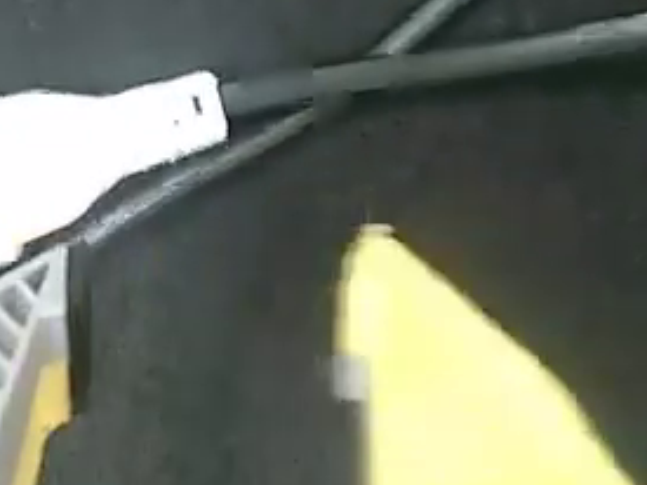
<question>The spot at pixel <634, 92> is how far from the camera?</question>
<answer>From where the picture was taken, the spot at pixel <634, 92> is about 174 mm away.</answer>
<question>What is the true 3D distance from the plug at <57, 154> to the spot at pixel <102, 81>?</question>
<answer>The Euclidean distance from the plug at <57, 154> to the spot at pixel <102, 81> measures 17 mm.</answer>
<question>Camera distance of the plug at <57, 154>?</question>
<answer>The image puts the plug at <57, 154> at a depth of 148 mm.</answer>
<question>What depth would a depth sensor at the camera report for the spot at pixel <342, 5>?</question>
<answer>The image puts the spot at pixel <342, 5> at a depth of 164 mm.</answer>
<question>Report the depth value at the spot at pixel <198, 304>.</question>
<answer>The image puts the spot at pixel <198, 304> at a depth of 167 mm.</answer>
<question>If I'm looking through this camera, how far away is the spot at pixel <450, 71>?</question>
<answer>The spot at pixel <450, 71> is at a depth of 168 mm.</answer>
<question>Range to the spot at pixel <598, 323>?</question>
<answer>Seen from the camera, the spot at pixel <598, 323> lies at a depth of 179 mm.</answer>
